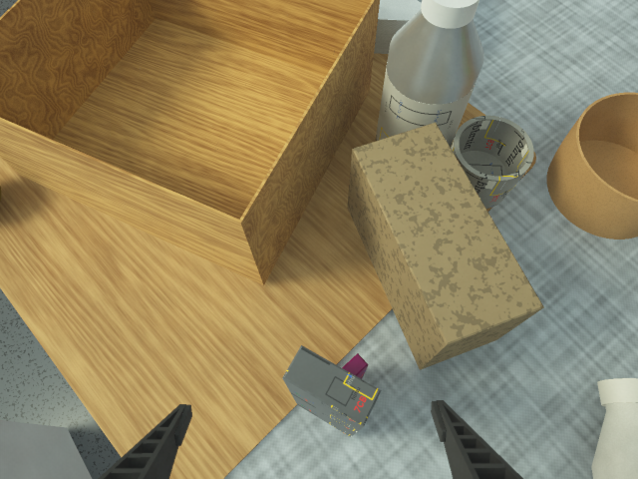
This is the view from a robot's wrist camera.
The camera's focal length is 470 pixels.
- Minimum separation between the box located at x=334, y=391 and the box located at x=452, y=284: 4.6 cm
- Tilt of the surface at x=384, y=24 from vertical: 1 deg
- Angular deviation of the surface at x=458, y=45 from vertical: 30 deg
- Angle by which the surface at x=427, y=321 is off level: 90 deg
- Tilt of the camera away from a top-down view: 25 deg
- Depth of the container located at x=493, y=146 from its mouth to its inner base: 3.6 cm
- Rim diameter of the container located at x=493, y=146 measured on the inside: 4.8 cm
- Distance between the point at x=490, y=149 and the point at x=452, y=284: 15.9 cm
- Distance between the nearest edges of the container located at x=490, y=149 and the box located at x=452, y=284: 1.9 cm
